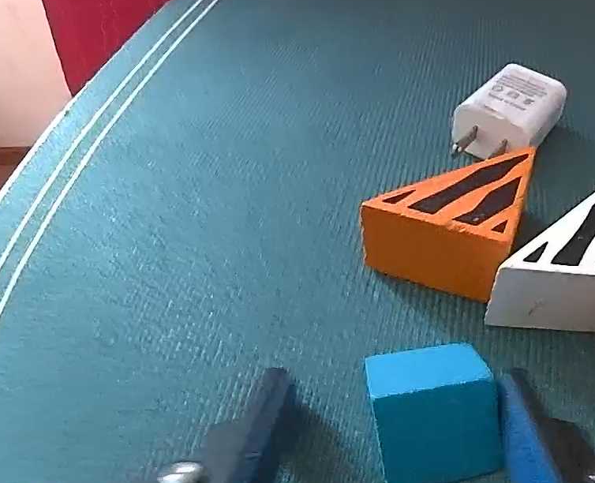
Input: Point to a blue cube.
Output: column 432, row 421
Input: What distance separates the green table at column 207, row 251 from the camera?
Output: The green table at column 207, row 251 appears at a camera distance of 6.5 inches.
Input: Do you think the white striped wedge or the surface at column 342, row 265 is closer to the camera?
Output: Between the surface at column 342, row 265 and the white striped wedge, the nearer to the camera turns out to be the white striped wedge.
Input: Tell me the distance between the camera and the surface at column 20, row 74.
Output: In this image, the depth of the surface at column 20, row 74 is roughly 50.6 inches.
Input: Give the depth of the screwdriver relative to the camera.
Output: This image doesn't seem to have a screwdriver in it.
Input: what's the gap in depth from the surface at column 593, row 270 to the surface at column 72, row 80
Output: From the viewpoint, the surface at column 72, row 80 is farther than the surface at column 593, row 270 by approximately 26.9 inches.
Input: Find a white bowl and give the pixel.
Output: I don't see any white bowl in this image.
